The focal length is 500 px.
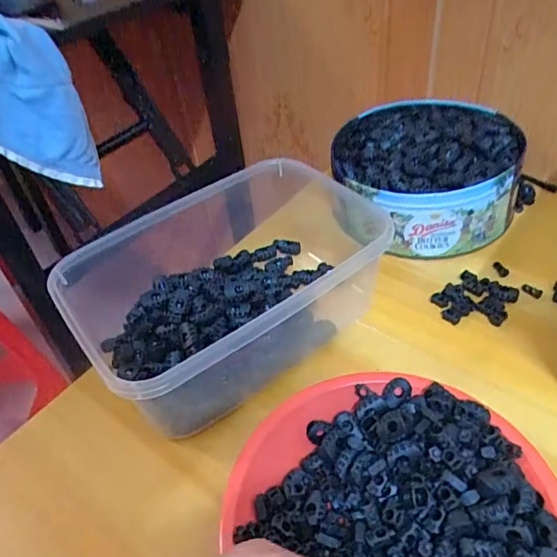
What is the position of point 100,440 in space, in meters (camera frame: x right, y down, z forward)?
(-0.132, 0.120, 0.369)

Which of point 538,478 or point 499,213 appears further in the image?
point 499,213

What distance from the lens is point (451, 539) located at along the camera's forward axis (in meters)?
0.267

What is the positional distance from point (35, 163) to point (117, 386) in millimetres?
279

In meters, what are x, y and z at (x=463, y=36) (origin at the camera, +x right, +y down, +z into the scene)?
(0.200, -0.261, 0.534)

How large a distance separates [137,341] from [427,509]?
24.4 centimetres

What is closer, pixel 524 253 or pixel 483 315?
pixel 483 315

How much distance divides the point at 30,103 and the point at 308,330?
324 millimetres

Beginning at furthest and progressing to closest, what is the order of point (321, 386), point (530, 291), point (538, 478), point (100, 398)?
point (530, 291) → point (100, 398) → point (321, 386) → point (538, 478)

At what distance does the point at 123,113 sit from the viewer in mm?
697

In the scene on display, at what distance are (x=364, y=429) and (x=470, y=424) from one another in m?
0.066

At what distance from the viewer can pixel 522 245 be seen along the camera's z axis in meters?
0.485

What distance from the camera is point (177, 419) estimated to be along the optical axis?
0.365 meters

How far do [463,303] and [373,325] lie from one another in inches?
3.25

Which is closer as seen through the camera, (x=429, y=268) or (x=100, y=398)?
(x=100, y=398)

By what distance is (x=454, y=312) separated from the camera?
0.422 m

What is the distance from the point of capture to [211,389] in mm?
362

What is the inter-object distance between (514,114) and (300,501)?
1.529 ft

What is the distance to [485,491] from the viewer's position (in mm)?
278

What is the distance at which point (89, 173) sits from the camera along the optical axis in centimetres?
51.1

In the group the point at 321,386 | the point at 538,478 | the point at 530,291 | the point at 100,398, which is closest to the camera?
the point at 538,478

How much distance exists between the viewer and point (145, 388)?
0.296m

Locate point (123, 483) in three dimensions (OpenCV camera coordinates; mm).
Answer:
(-109, 145, 352)
